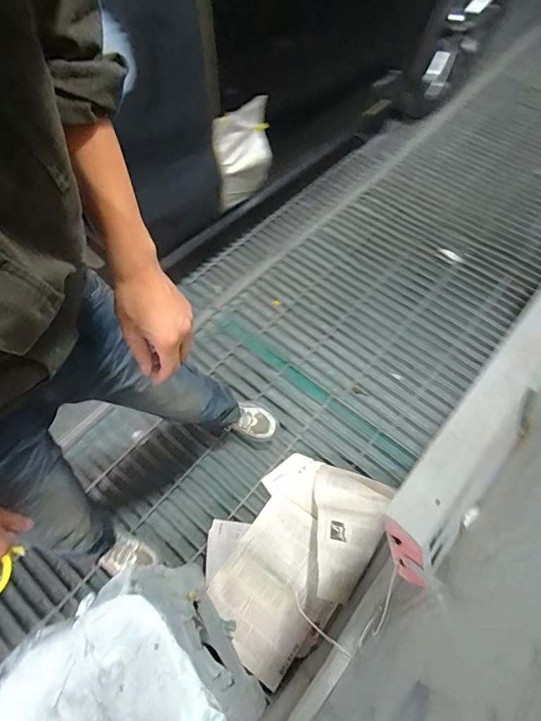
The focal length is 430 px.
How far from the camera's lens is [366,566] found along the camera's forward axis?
106.6cm

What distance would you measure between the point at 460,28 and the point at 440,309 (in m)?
1.468

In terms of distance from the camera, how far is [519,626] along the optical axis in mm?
331

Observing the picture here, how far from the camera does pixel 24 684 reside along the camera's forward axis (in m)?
0.652

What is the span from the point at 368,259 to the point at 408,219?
354 mm

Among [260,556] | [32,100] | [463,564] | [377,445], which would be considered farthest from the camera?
[377,445]

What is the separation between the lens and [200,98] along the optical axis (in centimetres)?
110.4

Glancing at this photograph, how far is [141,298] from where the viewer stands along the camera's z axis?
1.457 ft

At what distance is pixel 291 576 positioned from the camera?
1.130 metres

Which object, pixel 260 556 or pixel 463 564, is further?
pixel 260 556

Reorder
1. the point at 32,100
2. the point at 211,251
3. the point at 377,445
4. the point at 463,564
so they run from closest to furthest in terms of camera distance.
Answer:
the point at 32,100 < the point at 463,564 < the point at 377,445 < the point at 211,251

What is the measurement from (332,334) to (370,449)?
0.451 m

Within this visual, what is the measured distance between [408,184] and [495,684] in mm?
2204

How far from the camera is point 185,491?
1280 mm

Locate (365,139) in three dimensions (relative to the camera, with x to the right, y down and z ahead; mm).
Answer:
(511, -1194, 2311)

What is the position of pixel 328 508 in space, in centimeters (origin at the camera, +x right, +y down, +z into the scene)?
(15.9, 40.5, 117.1)

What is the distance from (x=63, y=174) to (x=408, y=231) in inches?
73.52

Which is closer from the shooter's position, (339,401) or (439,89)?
(339,401)

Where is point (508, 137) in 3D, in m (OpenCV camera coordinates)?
(1.286, -1.202, 2.312)

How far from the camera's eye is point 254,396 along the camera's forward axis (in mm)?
1434

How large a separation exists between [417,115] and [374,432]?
1.834 m

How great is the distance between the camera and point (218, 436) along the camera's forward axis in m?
1.375

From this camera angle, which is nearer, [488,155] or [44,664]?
[44,664]
